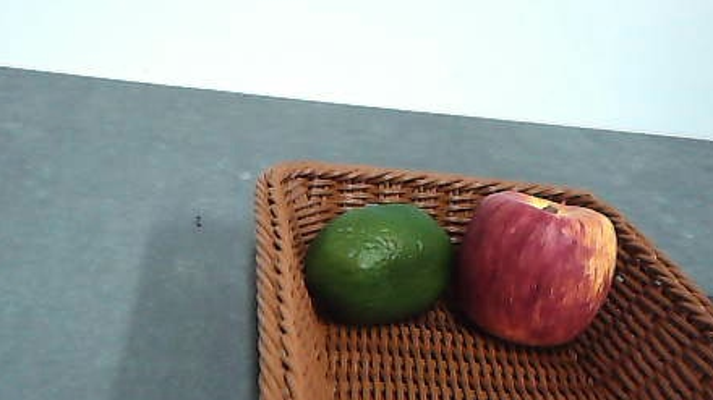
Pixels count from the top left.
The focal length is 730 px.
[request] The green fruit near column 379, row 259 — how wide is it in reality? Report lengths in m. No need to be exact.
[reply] About 0.07 metres, judging by the image.
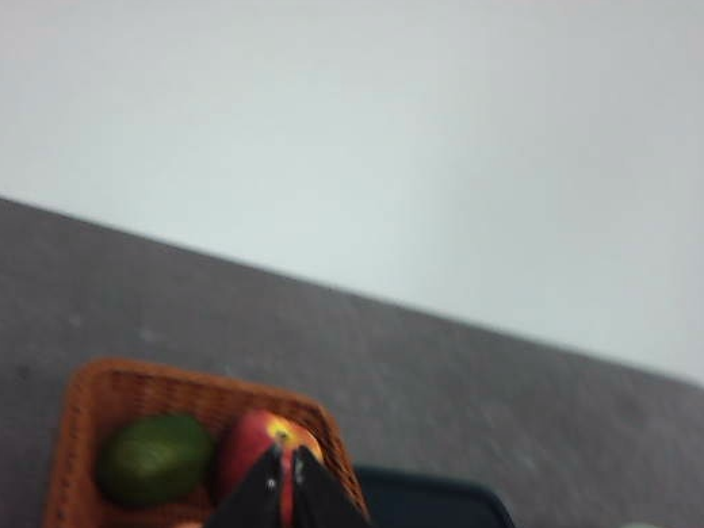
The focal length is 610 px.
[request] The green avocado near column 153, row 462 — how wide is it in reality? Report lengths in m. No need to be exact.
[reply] About 0.05 metres, judging by the image.
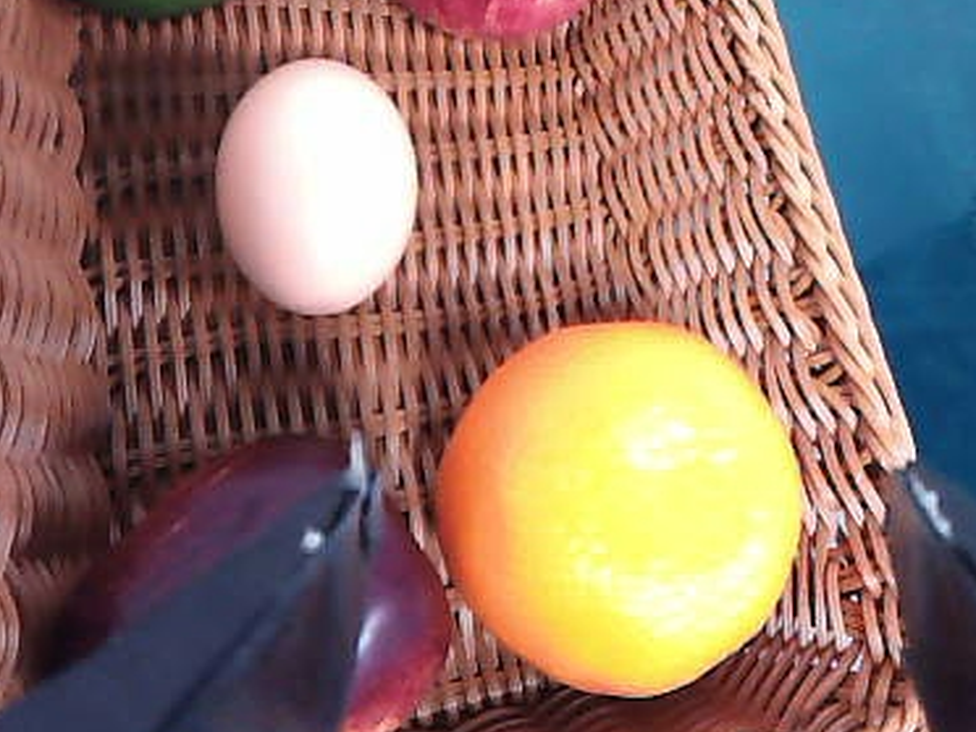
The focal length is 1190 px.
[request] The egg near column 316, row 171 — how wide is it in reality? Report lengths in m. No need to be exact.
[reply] About 0.04 metres, judging by the image.
